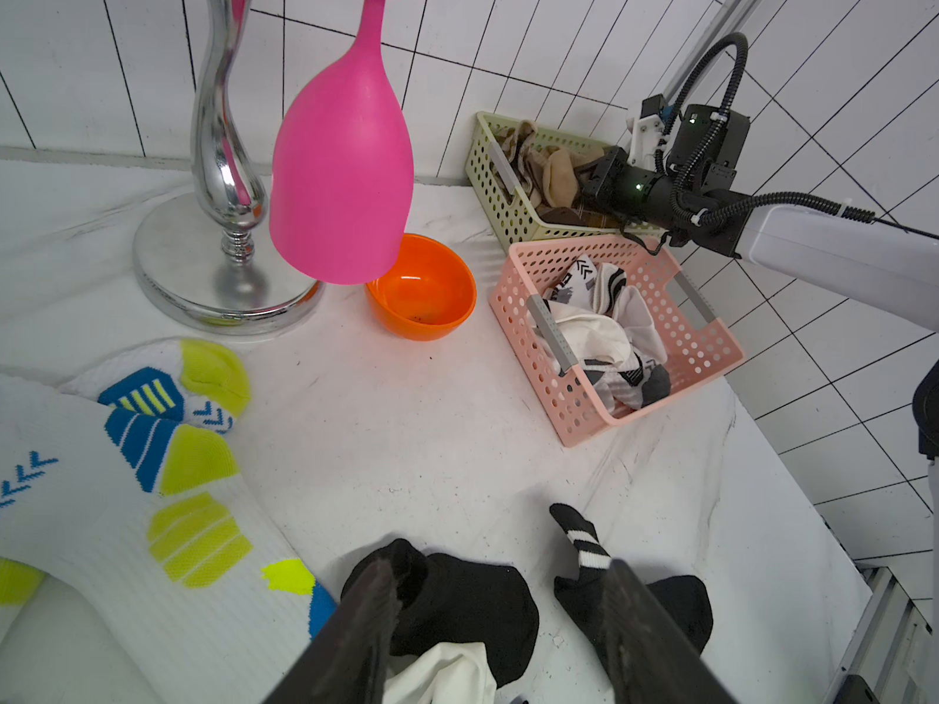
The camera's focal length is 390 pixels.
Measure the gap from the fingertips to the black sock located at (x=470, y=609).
Estimated at 238 millimeters.

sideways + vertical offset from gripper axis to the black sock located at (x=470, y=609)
Move 11 millimeters left and 205 millimeters down.

